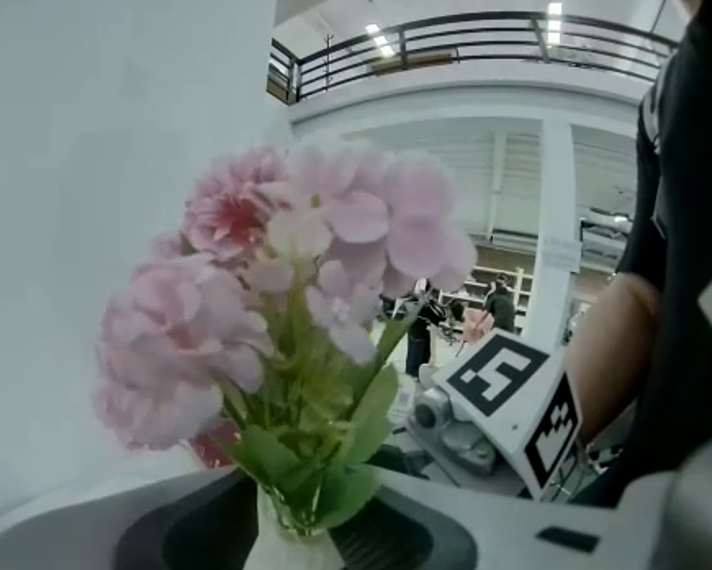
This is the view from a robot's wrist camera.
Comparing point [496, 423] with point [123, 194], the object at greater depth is point [123, 194].
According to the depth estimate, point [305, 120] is 8.4 ft from the camera.
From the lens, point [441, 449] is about 0.5 ft away.
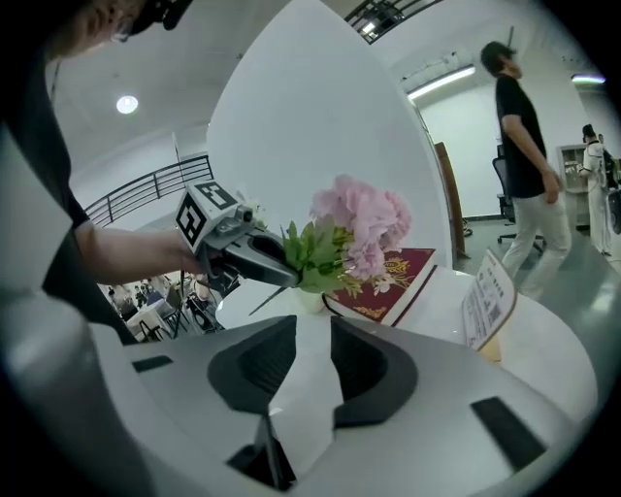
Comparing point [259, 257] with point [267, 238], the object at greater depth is point [267, 238].
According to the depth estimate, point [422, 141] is 0.9 ft from the camera.
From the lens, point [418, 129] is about 0.9 ft away.
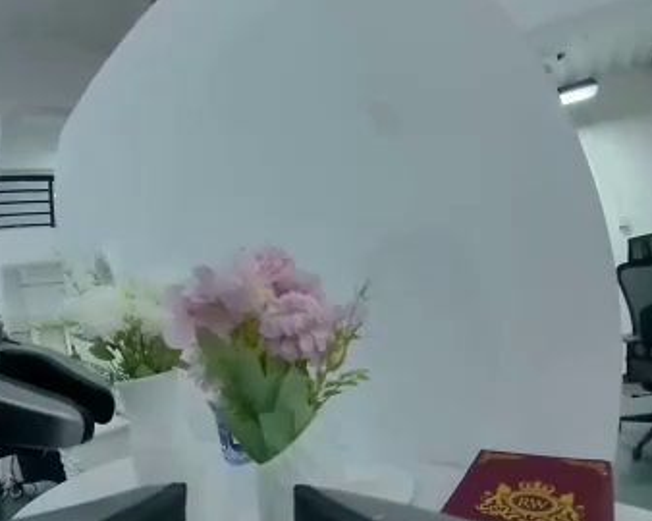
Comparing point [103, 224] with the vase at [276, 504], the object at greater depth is point [103, 224].
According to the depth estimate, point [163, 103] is 3.0 ft from the camera.
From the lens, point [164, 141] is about 3.0 ft away.
